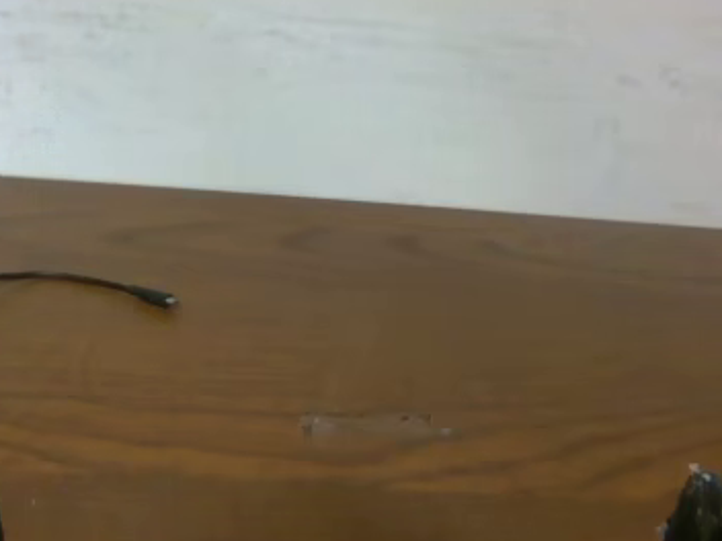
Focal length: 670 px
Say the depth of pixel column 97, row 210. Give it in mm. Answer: 544
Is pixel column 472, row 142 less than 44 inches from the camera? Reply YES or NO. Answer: YES.
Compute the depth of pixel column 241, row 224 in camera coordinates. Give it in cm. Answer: 55.2
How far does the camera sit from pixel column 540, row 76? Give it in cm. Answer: 58.6
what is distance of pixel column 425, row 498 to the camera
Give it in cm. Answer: 31.6
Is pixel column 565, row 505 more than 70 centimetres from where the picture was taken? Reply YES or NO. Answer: NO.
